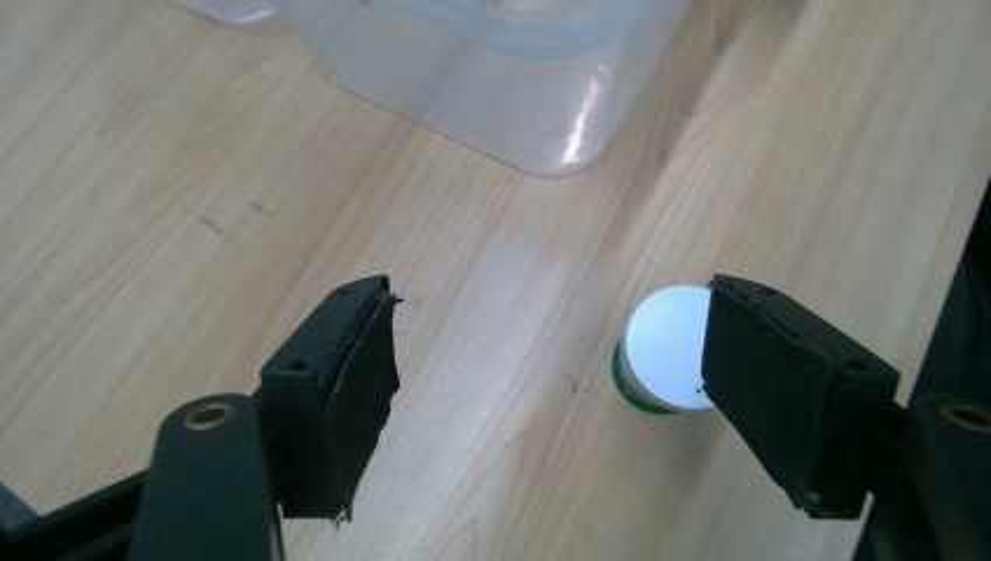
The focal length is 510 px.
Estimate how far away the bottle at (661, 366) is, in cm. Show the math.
True size: about 3.9 cm
Endpoints: (660, 291), (663, 412)
Size in pixels = sqrt((663 - 660)^2 + (412 - 291)^2) = 121 px
Depth = focal length * true size / size in pixels = 510 * 3.9 / 121 = 16.4 cm
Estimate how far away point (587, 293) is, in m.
0.23
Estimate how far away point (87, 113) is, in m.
0.29
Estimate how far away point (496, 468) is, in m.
0.21
